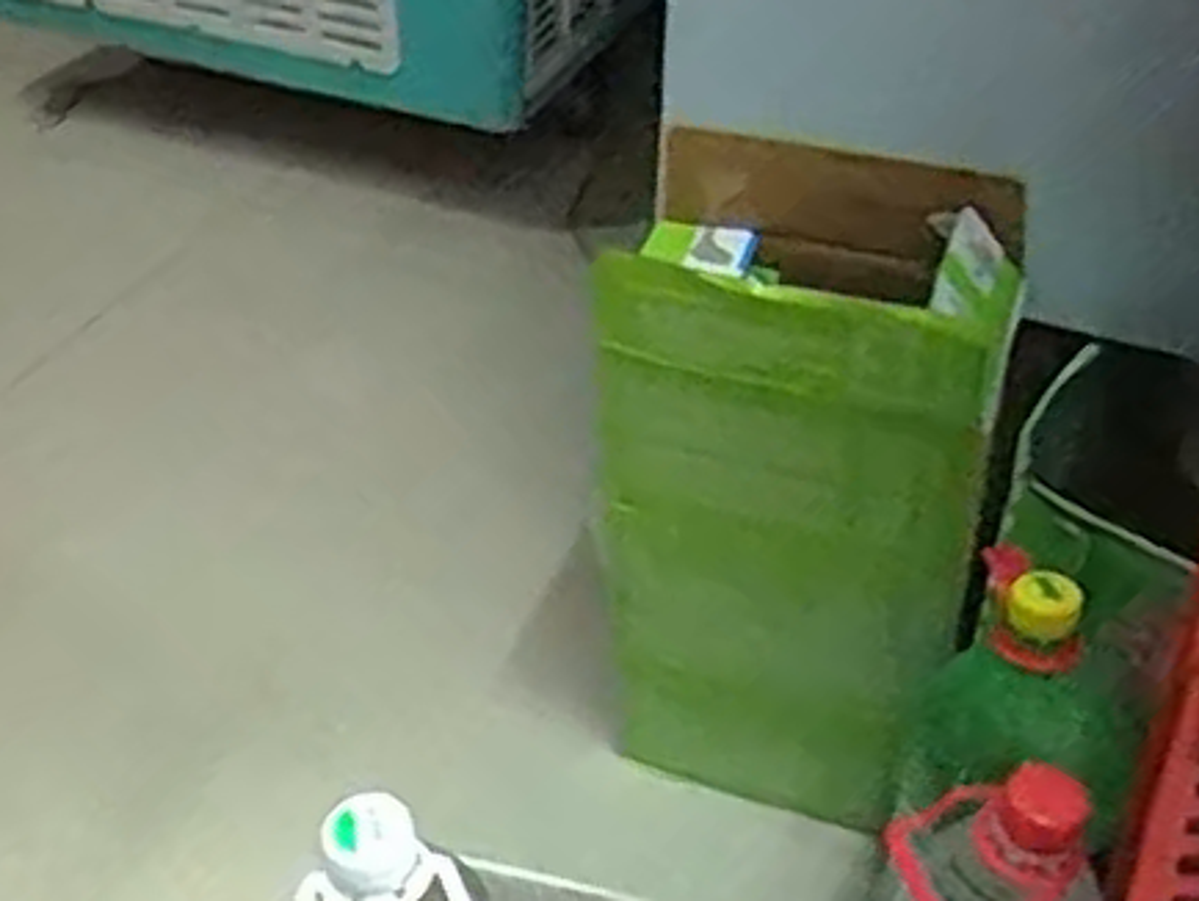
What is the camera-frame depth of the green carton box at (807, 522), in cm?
86.1
